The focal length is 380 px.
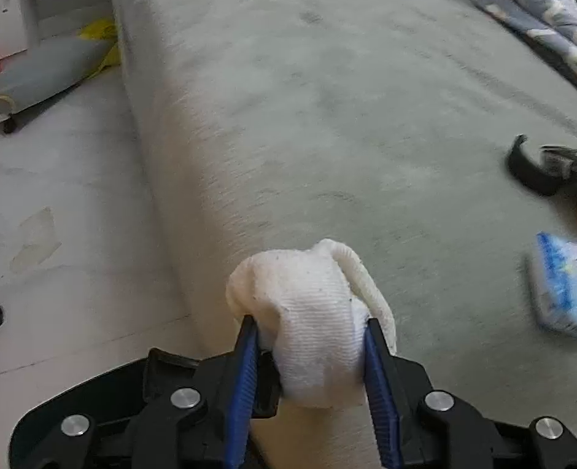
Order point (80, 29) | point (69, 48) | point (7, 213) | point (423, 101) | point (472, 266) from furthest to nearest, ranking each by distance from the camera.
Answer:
1. point (80, 29)
2. point (69, 48)
3. point (7, 213)
4. point (423, 101)
5. point (472, 266)

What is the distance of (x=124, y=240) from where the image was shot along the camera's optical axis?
2.304 ft

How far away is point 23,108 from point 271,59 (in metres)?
0.971

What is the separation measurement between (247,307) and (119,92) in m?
1.136

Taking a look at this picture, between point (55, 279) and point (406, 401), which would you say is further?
point (55, 279)

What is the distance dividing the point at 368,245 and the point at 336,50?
0.227 metres

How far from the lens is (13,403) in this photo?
47.2 cm

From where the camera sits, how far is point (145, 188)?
0.790 metres

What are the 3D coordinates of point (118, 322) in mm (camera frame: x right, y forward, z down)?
(-297, 598, 152)

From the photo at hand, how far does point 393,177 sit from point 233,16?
0.966 feet

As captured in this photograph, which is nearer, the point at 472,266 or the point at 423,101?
the point at 472,266

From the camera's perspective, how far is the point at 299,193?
21.9cm

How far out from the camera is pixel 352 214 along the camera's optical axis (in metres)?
0.205

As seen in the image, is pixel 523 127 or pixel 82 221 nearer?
pixel 523 127

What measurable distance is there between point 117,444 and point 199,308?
234 millimetres

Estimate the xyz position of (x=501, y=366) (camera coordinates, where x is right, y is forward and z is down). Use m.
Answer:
(0.098, 0.148, 0.062)

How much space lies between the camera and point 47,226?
2.312 feet

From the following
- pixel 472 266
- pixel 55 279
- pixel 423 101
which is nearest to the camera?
pixel 472 266

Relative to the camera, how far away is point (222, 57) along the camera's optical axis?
324mm

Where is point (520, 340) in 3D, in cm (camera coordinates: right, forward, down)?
(11.3, 15.5, 5.3)

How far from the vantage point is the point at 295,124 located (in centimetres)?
25.4

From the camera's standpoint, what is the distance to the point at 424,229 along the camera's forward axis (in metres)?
0.197

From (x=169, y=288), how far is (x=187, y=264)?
0.357 metres
